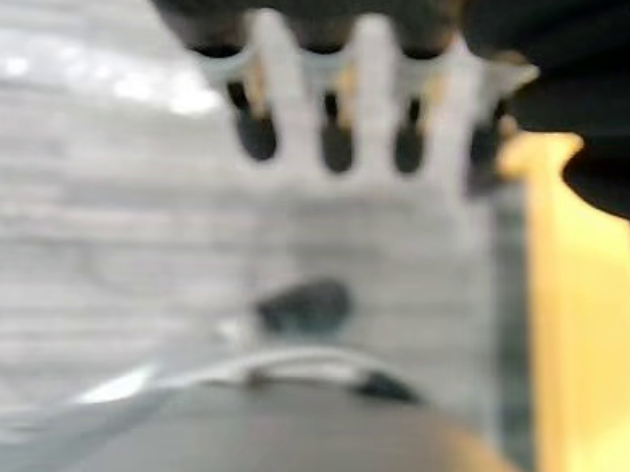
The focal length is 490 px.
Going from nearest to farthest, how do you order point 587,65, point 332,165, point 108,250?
point 587,65, point 332,165, point 108,250

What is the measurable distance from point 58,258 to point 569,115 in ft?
1.770

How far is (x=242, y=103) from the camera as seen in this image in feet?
0.491

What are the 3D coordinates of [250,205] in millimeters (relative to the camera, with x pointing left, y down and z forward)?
(70, -33, 544)

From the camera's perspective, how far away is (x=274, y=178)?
21.84 inches

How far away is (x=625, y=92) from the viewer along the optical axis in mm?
51

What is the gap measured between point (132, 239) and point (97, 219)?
1.60 inches

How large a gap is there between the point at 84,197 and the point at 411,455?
1.628 feet

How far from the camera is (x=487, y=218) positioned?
58.2 centimetres

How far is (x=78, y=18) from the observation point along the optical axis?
56.4cm

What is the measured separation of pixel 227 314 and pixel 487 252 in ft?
1.028

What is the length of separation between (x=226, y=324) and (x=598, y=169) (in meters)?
0.480

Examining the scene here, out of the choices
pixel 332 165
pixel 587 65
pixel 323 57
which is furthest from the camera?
pixel 332 165

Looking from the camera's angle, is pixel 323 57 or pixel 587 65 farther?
pixel 323 57

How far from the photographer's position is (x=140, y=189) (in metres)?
0.534

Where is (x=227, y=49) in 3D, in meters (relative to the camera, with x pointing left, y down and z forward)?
(0.020, -0.043, 0.116)

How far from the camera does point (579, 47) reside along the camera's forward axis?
5.6 cm

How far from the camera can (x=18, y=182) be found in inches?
20.58

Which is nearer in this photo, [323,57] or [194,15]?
[194,15]

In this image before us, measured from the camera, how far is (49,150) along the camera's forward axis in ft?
1.745

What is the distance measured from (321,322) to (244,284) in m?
0.094

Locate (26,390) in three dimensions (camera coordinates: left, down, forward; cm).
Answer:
(27.6, 15.0, 48.2)

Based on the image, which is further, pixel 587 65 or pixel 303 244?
pixel 303 244
